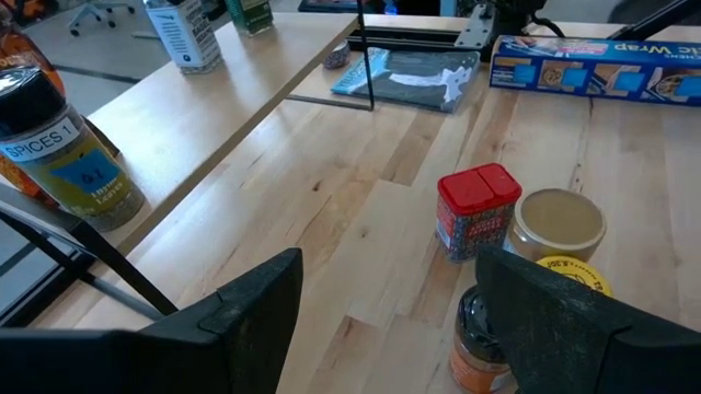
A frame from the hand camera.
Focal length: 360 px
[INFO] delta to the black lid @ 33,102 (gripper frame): 0.184 m to the left, 0.040 m up, 0.100 m forward.
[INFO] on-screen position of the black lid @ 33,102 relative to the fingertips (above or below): Above.
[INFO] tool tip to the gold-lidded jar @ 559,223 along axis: 0.132 m.
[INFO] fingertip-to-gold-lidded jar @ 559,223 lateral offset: 0.134 m to the right.
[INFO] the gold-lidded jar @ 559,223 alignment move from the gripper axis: 0.134 m to the right, 0.045 m down.
